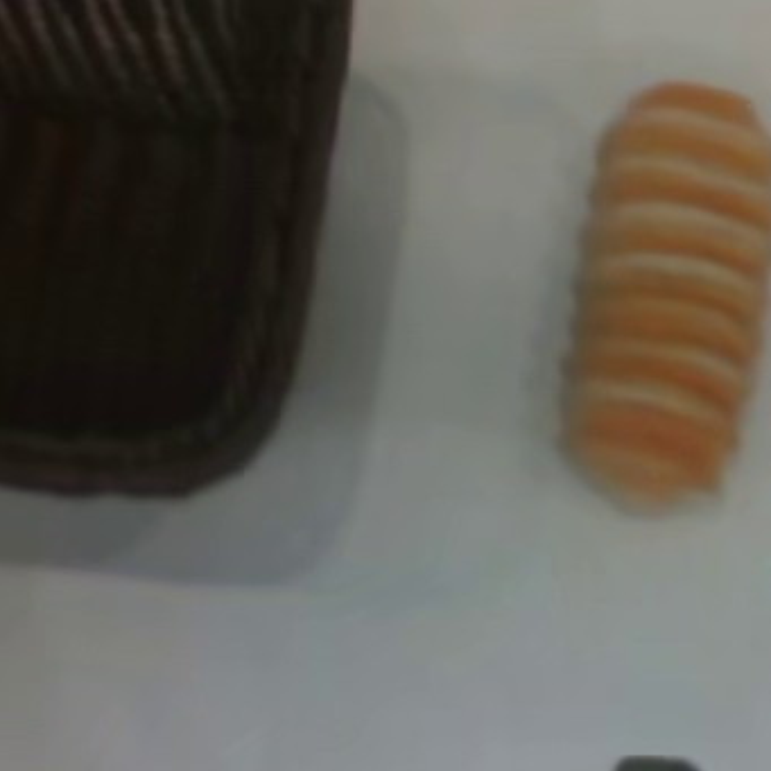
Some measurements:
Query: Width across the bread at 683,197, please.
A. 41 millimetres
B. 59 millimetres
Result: B. 59 millimetres
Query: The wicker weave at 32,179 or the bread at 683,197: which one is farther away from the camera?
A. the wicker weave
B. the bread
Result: A. the wicker weave
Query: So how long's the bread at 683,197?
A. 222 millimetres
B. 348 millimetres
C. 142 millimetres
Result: C. 142 millimetres
